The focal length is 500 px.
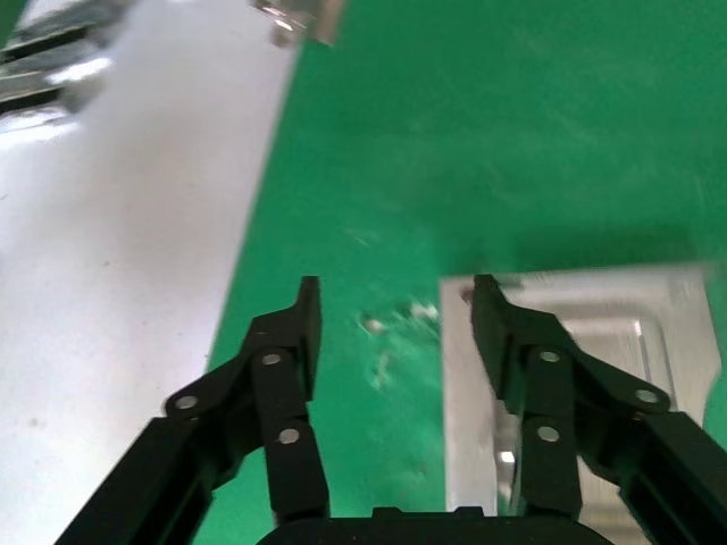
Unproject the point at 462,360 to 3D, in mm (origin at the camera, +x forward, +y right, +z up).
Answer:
(214, 43, -38)

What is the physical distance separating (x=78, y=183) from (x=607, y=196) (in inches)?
17.75

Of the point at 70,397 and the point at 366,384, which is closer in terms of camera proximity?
the point at 366,384

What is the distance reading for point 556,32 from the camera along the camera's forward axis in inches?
10.62

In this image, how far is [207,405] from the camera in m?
0.106

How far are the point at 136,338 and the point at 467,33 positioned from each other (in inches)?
12.40

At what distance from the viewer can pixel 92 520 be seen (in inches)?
3.15

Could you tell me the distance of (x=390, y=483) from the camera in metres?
0.208

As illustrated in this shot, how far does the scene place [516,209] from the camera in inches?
9.13

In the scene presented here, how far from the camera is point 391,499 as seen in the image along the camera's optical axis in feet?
0.675

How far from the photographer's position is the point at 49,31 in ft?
1.786

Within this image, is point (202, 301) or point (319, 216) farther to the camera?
point (202, 301)

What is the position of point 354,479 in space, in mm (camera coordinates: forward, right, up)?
(211, -4, -89)

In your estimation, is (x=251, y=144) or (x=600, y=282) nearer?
(x=600, y=282)

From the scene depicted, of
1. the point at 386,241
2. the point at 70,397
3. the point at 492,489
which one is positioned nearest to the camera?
the point at 492,489

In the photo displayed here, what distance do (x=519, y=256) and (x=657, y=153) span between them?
0.265 feet

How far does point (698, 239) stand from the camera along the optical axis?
0.685 feet

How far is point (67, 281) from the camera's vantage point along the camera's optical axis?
0.419 meters

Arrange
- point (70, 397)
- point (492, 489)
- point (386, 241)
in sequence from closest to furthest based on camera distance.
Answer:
1. point (492, 489)
2. point (386, 241)
3. point (70, 397)

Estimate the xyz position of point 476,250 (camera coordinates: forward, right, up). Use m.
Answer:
(0.229, 0.052, 0.010)

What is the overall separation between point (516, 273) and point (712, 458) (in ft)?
0.447

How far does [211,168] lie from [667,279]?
35.4 centimetres

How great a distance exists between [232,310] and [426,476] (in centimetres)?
12.3
